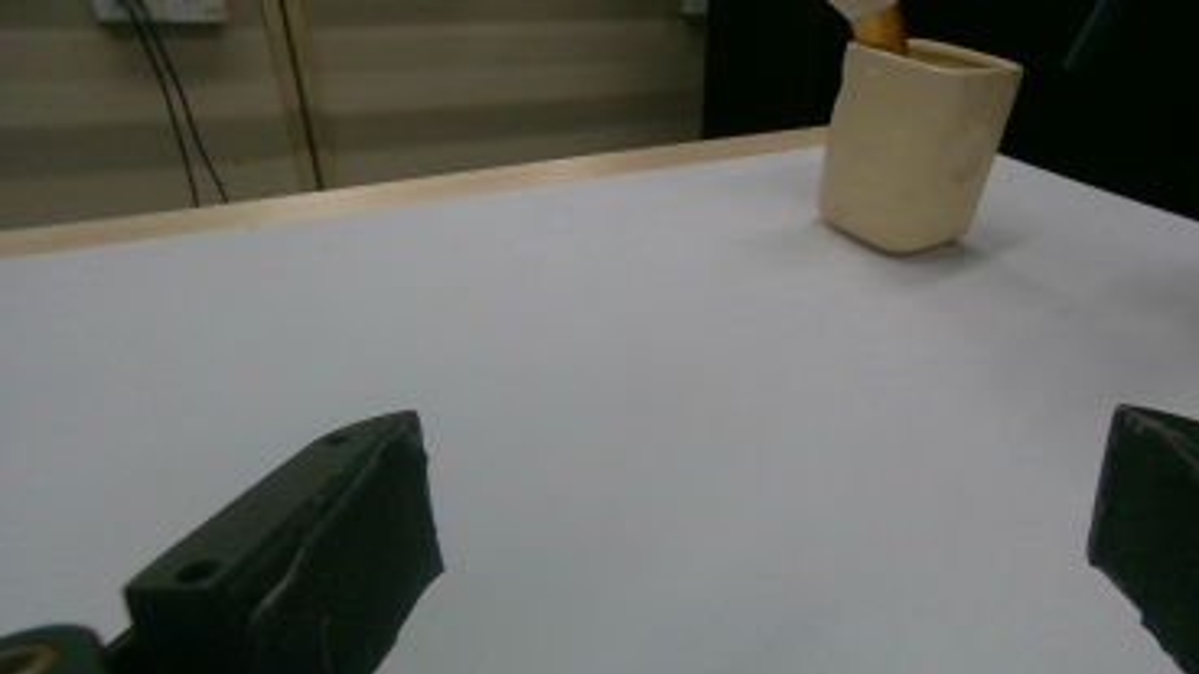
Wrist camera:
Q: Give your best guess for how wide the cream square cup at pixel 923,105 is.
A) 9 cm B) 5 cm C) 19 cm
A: A)
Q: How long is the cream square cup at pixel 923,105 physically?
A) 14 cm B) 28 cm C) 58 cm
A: A)
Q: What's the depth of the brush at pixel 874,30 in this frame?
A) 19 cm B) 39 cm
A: B)
